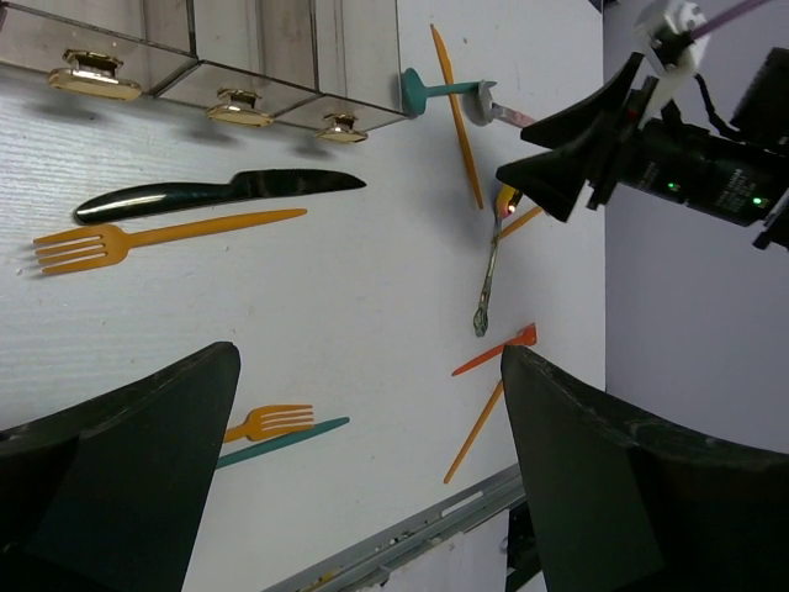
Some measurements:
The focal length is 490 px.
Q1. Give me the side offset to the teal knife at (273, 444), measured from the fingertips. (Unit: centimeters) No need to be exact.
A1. left 8

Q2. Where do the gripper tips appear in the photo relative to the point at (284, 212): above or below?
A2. below

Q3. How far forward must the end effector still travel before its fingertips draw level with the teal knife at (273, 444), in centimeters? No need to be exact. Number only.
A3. 6

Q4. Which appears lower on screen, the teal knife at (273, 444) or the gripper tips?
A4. the teal knife at (273, 444)

